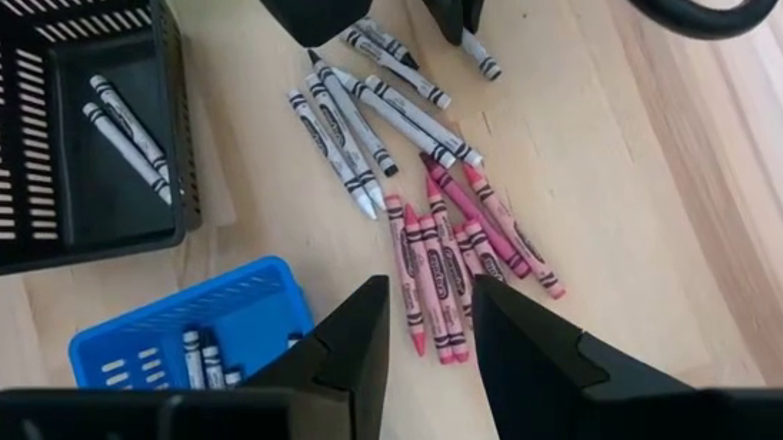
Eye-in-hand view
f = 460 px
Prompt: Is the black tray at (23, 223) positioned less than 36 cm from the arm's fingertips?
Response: Yes.

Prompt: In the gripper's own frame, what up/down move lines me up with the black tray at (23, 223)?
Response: 0.04 m down.

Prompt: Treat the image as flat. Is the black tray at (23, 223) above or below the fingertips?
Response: Above.

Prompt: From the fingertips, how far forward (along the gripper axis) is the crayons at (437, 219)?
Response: Approx. 0.15 m.

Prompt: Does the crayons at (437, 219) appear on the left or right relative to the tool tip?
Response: Right.

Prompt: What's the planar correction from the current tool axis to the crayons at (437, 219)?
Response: 0.02 m right, 0.04 m down.

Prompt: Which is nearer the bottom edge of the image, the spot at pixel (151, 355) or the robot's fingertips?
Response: The spot at pixel (151, 355).

